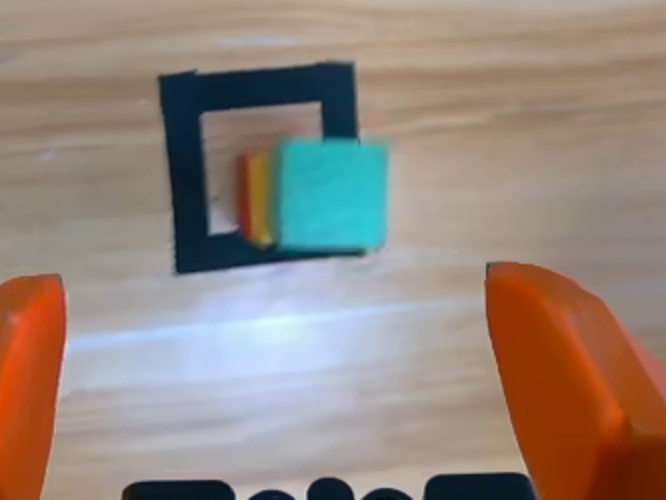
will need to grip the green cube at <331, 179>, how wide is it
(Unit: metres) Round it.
0.04 meters.
